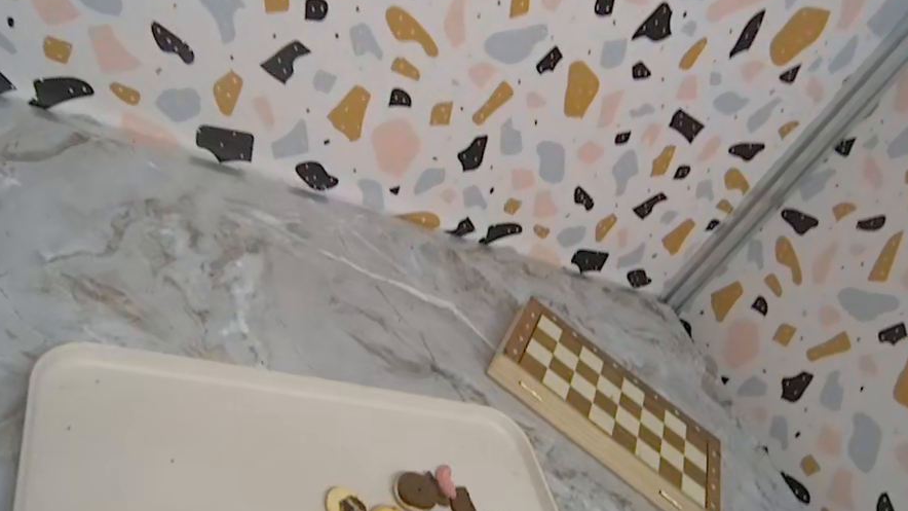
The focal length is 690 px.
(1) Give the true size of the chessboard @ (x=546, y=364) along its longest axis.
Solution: 0.241 m
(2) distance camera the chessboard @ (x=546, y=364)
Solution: 0.636 m
